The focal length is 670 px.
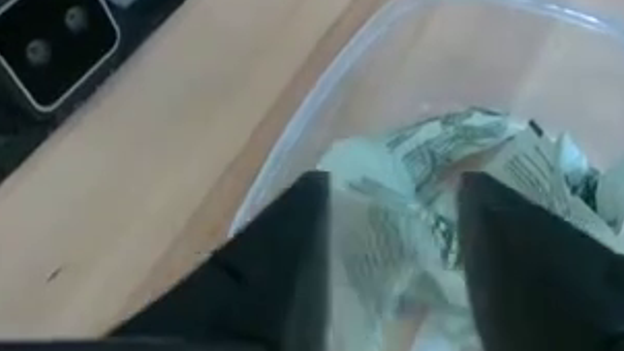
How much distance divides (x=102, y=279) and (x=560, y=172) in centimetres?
14.1

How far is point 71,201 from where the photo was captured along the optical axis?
230mm

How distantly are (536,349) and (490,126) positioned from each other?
0.462ft

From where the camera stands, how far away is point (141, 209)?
22.6 centimetres

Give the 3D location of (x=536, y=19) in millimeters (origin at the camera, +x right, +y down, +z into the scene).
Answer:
(87, -60, 252)

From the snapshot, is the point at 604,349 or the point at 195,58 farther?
the point at 195,58

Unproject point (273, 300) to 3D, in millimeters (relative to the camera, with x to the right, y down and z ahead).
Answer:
(-4, 12, 68)

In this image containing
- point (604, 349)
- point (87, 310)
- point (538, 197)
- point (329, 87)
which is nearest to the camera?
point (604, 349)

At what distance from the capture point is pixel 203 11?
0.28 m

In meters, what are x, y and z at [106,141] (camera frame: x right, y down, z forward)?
(-0.073, -0.013, 0.243)

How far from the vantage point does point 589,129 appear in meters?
0.22

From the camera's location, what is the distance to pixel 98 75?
0.822 feet

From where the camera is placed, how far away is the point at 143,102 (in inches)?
9.90

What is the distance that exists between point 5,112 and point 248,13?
0.10 m

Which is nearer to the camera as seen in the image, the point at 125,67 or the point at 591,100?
the point at 591,100

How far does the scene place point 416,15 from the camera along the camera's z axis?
261 millimetres

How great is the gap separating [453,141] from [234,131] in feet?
0.26

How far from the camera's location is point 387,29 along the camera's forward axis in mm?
258

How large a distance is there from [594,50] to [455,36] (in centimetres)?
5.1

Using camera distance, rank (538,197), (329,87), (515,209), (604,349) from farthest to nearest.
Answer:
(329,87)
(538,197)
(515,209)
(604,349)

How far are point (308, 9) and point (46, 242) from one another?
130 mm

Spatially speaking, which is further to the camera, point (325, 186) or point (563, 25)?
point (563, 25)

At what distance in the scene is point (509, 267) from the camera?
83mm
